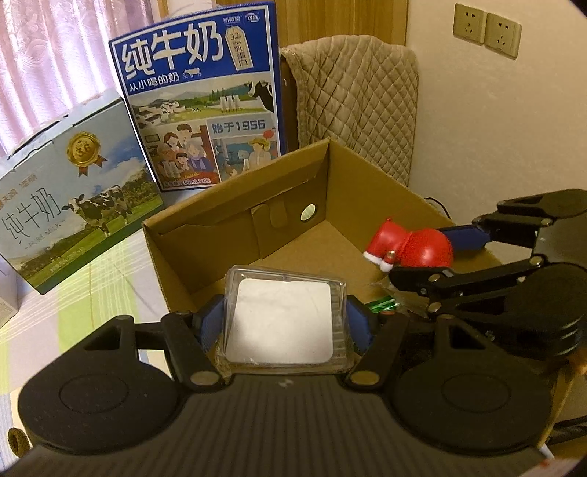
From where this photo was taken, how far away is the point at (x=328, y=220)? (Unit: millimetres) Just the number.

375

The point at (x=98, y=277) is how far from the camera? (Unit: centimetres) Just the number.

33

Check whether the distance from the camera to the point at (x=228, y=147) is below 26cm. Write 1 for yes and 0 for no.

0

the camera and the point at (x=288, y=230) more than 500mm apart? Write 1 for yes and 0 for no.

0

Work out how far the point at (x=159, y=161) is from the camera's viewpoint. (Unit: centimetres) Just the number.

40

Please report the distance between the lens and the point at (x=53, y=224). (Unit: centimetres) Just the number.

28

